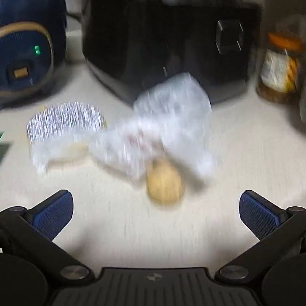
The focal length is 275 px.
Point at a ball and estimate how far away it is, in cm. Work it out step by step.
Location: (164, 179)
Edges: (164, 157), (166, 206)
Size in pixels = √((166 − 164)² + (206 − 157)²) = 49 px
True size ≈ 4.8 cm
Depth = focal length × true size ÷ size in pixels = 275 × 4.8 ÷ 49 = 26.9 cm
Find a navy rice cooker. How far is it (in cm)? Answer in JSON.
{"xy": [6, 43], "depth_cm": 32.9}
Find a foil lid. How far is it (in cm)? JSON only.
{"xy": [64, 119], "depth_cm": 37.6}
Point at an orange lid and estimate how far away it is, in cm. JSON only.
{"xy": [286, 42], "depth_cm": 40.1}
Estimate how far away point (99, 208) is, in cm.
25.4
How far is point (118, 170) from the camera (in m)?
0.296
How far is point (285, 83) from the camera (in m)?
0.423
